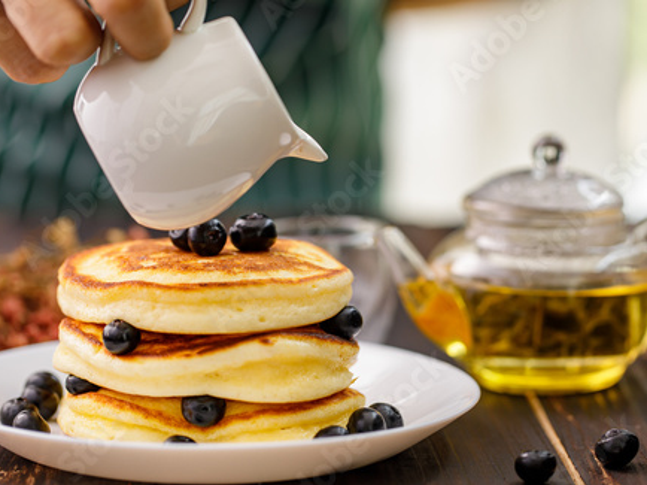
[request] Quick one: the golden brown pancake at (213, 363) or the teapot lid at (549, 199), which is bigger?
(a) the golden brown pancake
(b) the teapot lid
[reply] a
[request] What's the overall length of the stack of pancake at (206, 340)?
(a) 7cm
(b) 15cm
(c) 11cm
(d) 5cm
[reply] c
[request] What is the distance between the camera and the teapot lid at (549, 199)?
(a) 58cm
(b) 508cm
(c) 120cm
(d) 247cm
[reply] a
